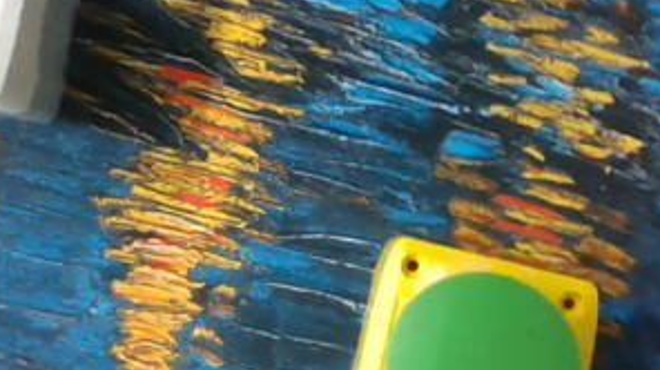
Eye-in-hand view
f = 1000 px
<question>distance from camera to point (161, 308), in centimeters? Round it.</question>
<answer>41 cm</answer>
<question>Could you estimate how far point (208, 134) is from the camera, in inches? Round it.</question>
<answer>16 in</answer>
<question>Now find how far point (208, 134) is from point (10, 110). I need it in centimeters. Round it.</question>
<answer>8 cm</answer>
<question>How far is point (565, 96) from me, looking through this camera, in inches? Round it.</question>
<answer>16 in</answer>
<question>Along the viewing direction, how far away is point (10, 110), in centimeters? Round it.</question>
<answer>36 cm</answer>
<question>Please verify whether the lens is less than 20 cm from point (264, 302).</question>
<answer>no</answer>
